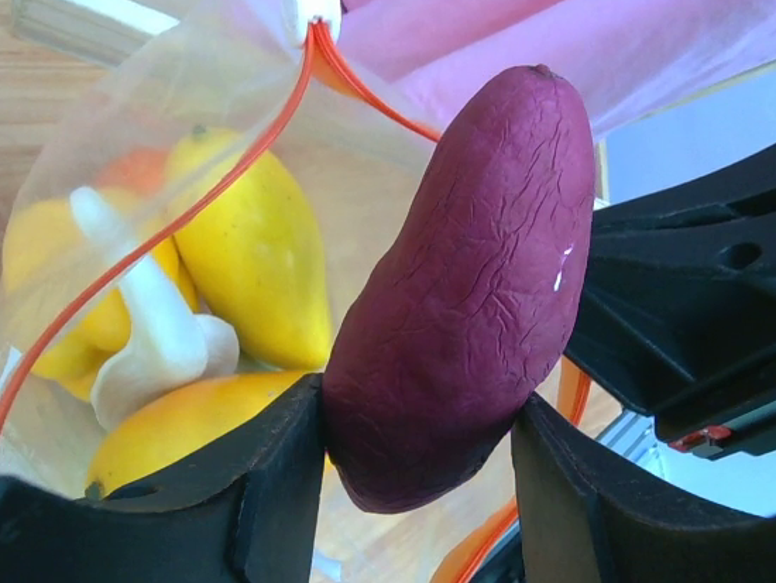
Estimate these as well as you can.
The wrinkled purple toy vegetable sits four inches from the camera.
